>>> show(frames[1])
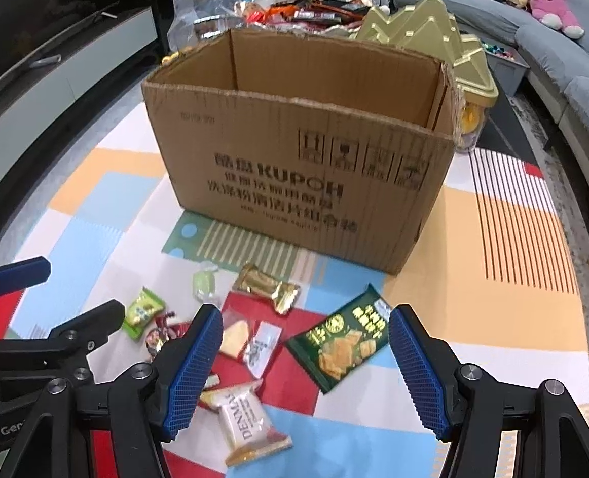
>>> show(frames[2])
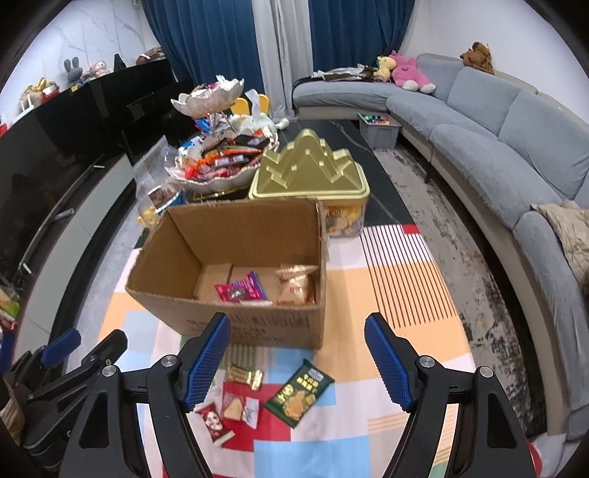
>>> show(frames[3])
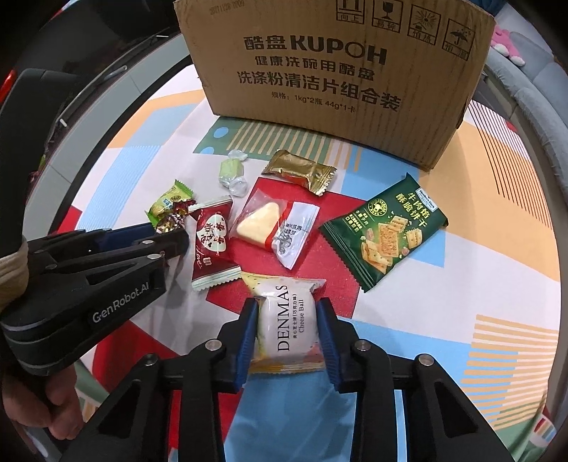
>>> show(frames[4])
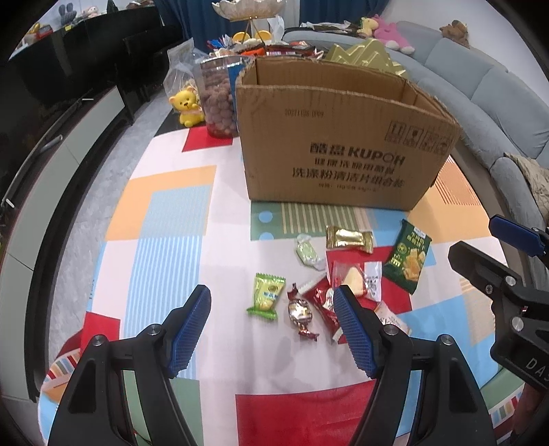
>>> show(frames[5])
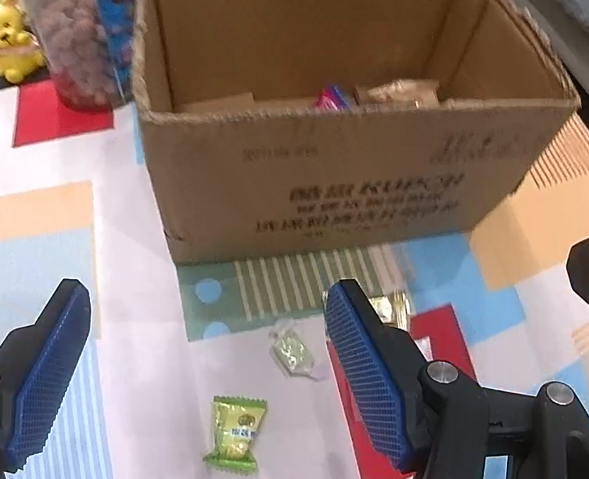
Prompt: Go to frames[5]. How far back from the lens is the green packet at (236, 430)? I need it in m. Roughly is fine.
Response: about 0.24 m

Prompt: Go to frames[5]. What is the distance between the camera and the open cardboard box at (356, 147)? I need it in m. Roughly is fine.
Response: about 0.19 m

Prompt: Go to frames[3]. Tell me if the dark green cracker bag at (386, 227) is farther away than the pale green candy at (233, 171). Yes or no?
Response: no

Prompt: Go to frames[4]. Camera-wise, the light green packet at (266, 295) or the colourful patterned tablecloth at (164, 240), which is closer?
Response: the light green packet

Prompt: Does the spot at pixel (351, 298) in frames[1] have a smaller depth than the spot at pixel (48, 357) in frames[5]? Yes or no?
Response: no

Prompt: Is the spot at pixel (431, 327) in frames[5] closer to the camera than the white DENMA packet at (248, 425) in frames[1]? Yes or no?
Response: no

